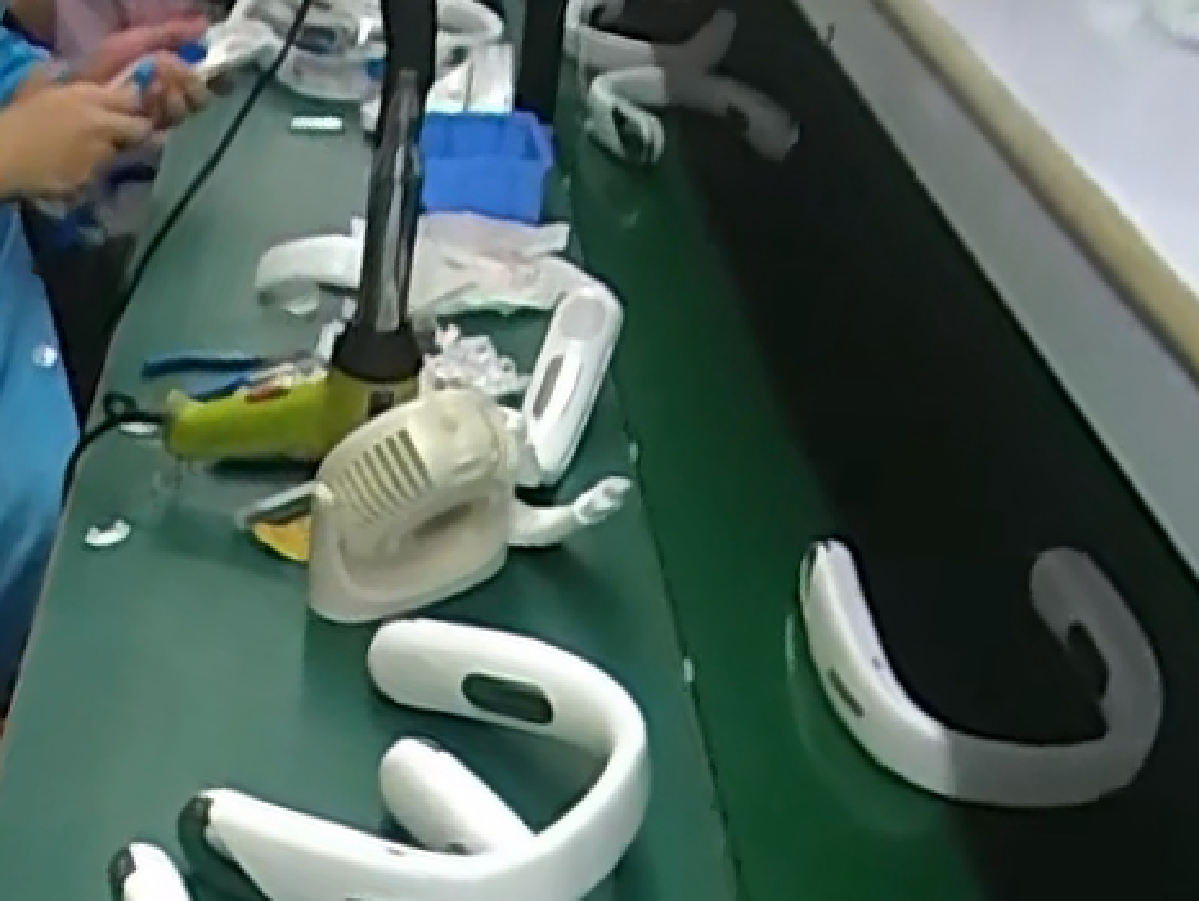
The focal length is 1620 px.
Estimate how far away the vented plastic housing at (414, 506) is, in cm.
100.7
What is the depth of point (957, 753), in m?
0.966
